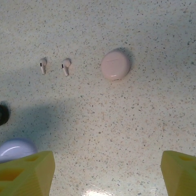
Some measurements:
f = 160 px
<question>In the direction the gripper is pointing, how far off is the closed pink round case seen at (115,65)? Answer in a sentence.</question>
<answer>Along the tool axis, the closed pink round case seen at (115,65) sits beyond the tool tip by 7.4 inches.</answer>
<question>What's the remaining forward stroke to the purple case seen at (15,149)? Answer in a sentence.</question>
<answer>Moving straight along its axis, the tool tip reaches the level of the purple case seen at (15,149) after 3.3 inches.</answer>
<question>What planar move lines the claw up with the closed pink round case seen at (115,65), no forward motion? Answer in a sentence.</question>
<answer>Getting the TCP in line with the closed pink round case seen at (115,65) takes 0.6 inches to the right and 0.3 inches up.</answer>
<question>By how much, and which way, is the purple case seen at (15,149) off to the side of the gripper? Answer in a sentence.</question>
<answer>I need to move sideways to line up with the purple case seen at (15,149), and the move is 4.6 inches to the left.</answer>
